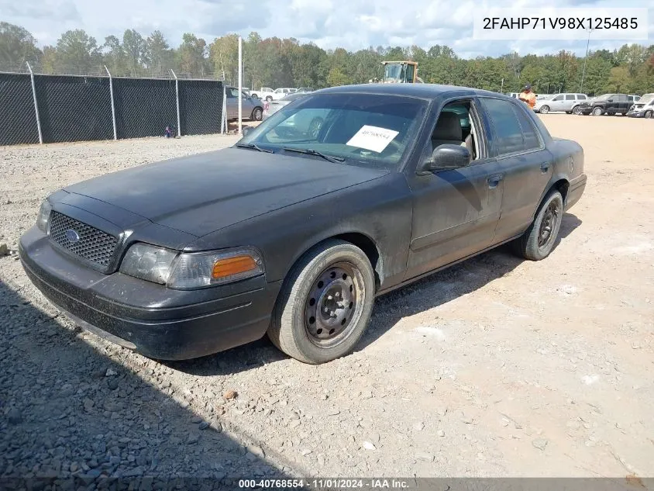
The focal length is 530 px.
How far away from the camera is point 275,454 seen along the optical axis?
2553 mm

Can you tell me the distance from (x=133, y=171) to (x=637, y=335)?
3950 millimetres

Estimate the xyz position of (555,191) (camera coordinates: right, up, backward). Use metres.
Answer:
(2.44, 0.57, -5.62)

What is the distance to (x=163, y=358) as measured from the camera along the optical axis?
9.00ft

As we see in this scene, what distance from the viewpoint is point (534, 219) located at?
5463 mm

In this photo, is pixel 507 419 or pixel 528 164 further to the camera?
pixel 528 164

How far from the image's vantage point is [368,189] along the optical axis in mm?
3398

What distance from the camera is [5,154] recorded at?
1194 cm

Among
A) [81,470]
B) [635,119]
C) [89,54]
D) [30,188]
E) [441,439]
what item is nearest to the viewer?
[81,470]

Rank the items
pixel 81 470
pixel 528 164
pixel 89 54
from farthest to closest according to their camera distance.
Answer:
pixel 89 54
pixel 528 164
pixel 81 470

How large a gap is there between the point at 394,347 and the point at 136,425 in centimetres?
175

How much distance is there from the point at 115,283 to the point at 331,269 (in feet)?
4.09

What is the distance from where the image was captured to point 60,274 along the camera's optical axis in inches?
115

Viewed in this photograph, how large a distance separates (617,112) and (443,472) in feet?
143

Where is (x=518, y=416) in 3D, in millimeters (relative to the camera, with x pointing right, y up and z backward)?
(1076, -960, -2978)

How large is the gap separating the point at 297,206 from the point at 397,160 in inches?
40.5

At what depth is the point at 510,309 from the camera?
14.7ft

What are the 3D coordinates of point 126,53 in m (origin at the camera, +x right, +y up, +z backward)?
(-29.19, 28.01, -77.08)

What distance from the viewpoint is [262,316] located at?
290 centimetres

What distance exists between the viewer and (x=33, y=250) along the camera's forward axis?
3.22m

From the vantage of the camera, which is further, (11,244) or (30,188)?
(30,188)

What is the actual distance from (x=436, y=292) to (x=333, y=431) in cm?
226

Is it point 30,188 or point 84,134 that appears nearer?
point 30,188
